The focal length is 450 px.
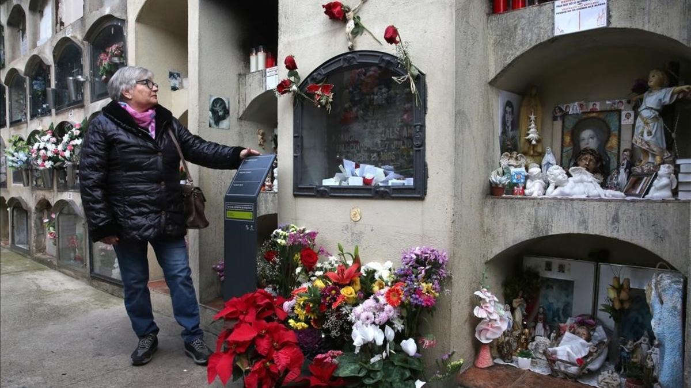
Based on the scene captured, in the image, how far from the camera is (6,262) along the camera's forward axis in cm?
818

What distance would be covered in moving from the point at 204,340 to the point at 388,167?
6.82ft

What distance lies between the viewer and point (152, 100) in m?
3.32

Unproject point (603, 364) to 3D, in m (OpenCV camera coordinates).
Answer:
(1.65, 1.09, 2.91)

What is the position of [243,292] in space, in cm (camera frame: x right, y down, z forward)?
(-74, 71, 329)

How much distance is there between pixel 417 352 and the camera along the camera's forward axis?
2809 mm

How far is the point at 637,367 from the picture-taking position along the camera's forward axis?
2.67 meters

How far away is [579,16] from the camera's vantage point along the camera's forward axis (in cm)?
265

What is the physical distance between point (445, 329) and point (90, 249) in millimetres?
5385

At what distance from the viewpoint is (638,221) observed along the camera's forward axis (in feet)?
8.20

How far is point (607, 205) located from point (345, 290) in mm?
1588

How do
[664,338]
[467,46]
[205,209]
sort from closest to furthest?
[664,338]
[467,46]
[205,209]

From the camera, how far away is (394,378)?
2.47m

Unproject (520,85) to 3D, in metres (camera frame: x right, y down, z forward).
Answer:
(1.28, -0.80, 3.33)

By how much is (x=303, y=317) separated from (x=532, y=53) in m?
2.23

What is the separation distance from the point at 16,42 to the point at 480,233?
10.1m

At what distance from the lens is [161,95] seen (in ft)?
18.0

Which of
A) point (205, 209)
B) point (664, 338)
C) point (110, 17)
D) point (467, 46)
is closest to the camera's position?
point (664, 338)

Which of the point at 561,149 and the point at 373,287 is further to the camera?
the point at 561,149

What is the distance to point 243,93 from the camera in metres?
4.77

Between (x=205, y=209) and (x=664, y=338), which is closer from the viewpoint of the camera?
(x=664, y=338)

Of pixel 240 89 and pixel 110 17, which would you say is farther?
pixel 110 17

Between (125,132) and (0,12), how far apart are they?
8.83 metres
